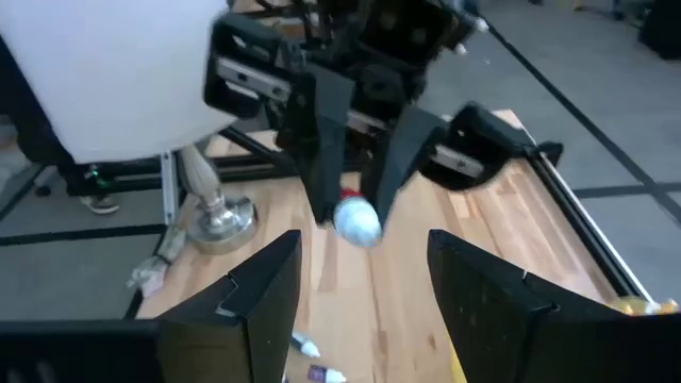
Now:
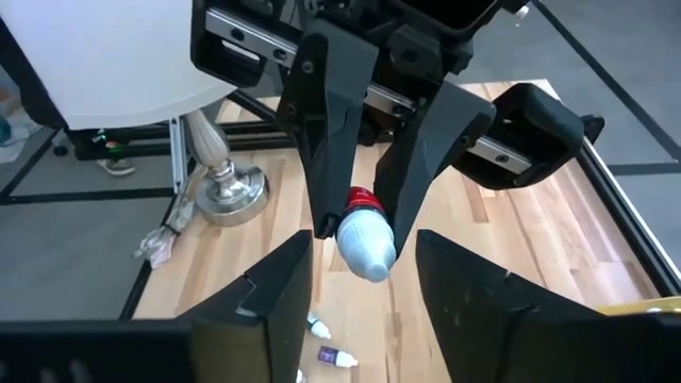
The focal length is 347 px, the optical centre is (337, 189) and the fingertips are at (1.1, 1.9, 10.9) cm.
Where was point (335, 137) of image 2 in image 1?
[327, 150]
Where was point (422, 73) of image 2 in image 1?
[390, 99]
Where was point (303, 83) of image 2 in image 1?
[298, 113]
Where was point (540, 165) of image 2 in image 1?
[489, 167]
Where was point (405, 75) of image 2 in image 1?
[377, 100]
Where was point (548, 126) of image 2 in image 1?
[490, 134]
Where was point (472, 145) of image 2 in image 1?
[434, 153]
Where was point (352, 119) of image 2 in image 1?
[339, 136]
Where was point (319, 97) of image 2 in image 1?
[311, 122]
